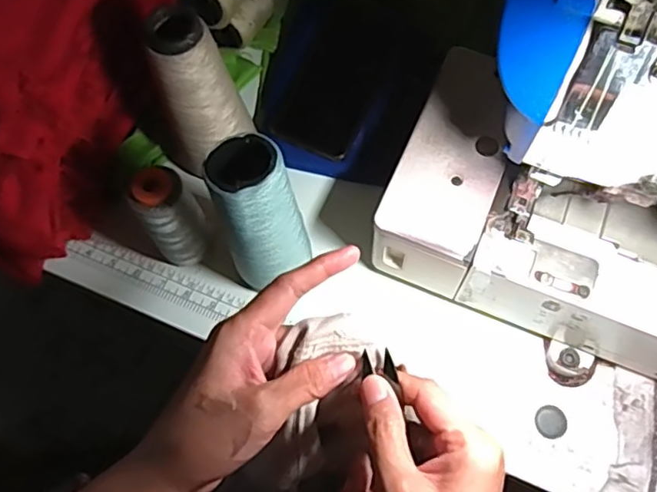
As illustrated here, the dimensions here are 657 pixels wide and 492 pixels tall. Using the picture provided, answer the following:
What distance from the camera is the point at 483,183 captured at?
442 mm

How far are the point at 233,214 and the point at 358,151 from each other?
19.6 cm

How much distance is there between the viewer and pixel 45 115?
43.1cm

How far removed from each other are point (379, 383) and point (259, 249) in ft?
0.516

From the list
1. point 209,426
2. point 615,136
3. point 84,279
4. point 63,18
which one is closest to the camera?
point 209,426

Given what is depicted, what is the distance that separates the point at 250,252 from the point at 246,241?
2.0 centimetres

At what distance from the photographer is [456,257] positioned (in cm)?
42.4

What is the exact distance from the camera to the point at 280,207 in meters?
0.402

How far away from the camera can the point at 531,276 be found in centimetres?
41.1

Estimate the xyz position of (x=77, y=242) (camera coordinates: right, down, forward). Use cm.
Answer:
(-22.7, -0.5, 55.0)

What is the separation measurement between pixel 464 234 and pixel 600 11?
211 millimetres

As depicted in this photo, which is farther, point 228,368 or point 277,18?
point 277,18

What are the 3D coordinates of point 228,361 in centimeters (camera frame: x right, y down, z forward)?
(-5.0, 5.8, 30.9)

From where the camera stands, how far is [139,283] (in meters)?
0.536

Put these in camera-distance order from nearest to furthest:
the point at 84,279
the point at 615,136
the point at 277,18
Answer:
the point at 615,136 < the point at 84,279 < the point at 277,18

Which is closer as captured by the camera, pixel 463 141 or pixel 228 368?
pixel 228 368

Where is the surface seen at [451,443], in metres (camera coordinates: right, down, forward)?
(0.061, 0.096, 0.294)

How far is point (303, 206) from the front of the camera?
1.805 ft

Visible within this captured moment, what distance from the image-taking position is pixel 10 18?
0.391 metres

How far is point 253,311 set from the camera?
321 mm

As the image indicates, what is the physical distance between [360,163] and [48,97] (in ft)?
0.859

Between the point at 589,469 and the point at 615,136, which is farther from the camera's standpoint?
the point at 589,469

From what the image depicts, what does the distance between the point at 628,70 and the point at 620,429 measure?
1.077 feet
